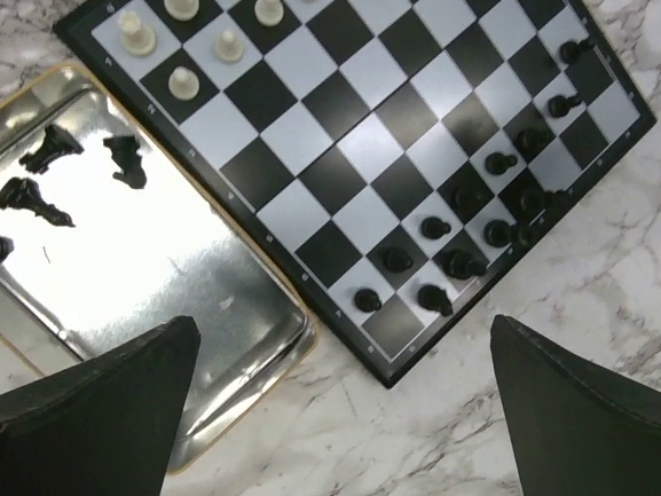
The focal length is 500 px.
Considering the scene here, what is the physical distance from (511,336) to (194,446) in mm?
225

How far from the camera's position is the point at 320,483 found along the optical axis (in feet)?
1.087

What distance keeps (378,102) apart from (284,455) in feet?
0.772

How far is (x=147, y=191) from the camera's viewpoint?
29.8 cm

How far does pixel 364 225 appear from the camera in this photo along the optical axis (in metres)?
0.311

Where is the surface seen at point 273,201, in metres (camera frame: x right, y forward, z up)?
(-0.033, 0.300, 0.028)

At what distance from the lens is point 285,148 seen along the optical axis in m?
0.300

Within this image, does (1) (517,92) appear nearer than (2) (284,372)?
No

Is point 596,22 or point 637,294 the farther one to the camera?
point 637,294

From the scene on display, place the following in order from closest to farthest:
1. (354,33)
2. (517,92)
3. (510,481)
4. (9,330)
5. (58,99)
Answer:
1. (9,330)
2. (58,99)
3. (354,33)
4. (517,92)
5. (510,481)

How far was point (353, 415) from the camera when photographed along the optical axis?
1.094 feet

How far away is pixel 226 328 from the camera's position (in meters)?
0.311

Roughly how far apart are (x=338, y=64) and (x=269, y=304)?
15.3 centimetres

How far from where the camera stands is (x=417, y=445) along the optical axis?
34.4 cm

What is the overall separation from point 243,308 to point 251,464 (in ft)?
0.338

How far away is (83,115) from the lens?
0.944 feet

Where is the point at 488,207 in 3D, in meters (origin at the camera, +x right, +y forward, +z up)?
(0.106, 0.327, 0.027)

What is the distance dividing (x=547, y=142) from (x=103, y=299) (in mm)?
301

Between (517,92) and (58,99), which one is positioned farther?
(517,92)

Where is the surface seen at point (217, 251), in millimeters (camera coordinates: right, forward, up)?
(-68, 308, -2)

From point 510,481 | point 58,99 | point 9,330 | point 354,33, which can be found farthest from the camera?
point 510,481

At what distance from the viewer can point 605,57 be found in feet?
1.114
